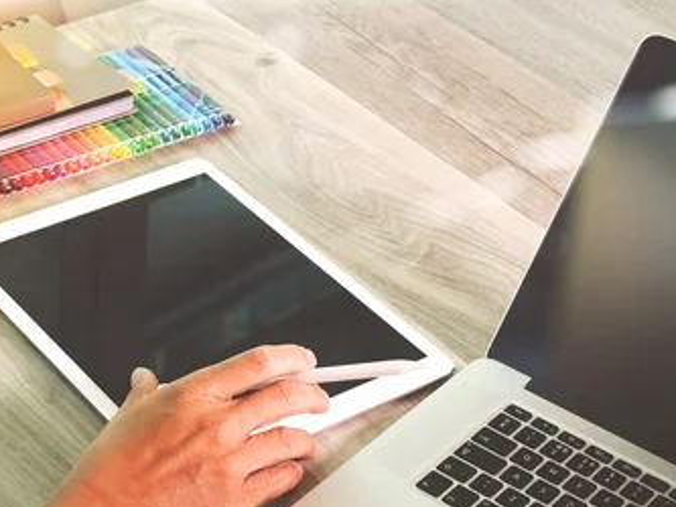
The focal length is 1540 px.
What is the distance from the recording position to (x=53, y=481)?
1.10m

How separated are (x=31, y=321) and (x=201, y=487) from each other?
0.88 ft

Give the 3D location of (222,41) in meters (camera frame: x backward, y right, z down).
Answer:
(-1.64, -0.12, -0.23)

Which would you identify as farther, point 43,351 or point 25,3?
point 25,3

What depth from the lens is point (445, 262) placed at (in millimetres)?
1348

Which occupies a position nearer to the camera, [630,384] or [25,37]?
[630,384]

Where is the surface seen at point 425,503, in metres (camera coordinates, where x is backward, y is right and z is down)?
(-1.08, 0.06, 0.17)

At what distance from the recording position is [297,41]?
1648mm

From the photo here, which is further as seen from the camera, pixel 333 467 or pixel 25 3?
pixel 25 3

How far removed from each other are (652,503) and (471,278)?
32 centimetres

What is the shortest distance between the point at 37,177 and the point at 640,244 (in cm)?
57

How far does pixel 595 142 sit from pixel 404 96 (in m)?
0.42

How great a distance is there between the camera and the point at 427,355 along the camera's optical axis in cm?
123

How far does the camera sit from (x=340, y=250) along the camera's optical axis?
1.35 metres

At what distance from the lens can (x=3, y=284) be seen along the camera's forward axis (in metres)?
1.29

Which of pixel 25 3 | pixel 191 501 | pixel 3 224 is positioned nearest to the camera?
pixel 191 501

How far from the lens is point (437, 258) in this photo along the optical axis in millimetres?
1352

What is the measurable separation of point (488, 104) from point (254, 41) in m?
0.26

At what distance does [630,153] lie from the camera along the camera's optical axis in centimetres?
116

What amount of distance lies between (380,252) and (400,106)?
252mm

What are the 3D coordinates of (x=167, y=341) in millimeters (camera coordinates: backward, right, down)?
(-1233, -137, 71)

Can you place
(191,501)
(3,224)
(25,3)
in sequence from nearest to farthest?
(191,501) → (3,224) → (25,3)

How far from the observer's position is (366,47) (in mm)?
1645
